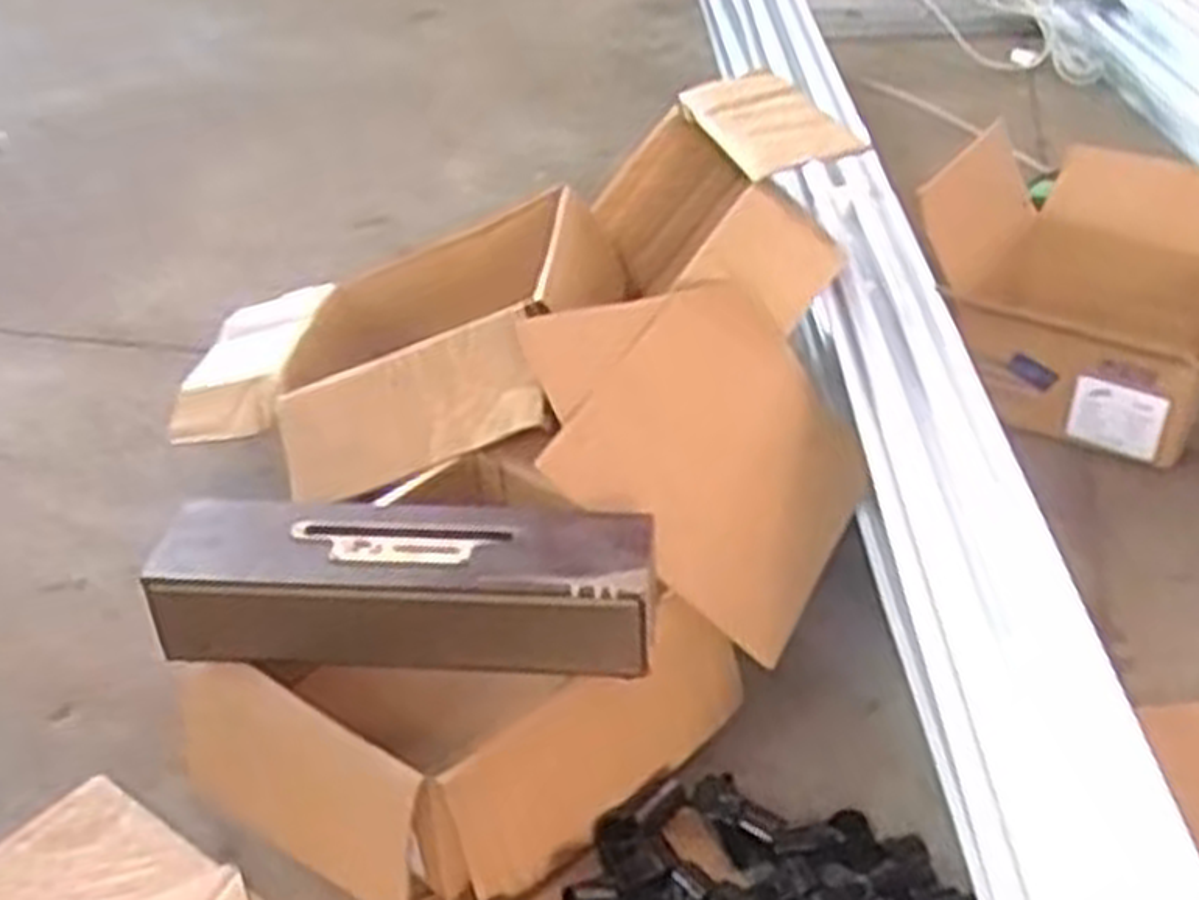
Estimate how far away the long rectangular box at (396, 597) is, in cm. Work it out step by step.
Opposite edges: (139, 575), (656, 594)
True size ≈ 39.8 cm
Size in pixels = √((656 − 139)² + (594 − 575)²) = 517 px
Focal length ≈ 1250 px
Depth = focal length × true size / size in pixels = 1250 × 39.8 / 517 = 96.2 cm
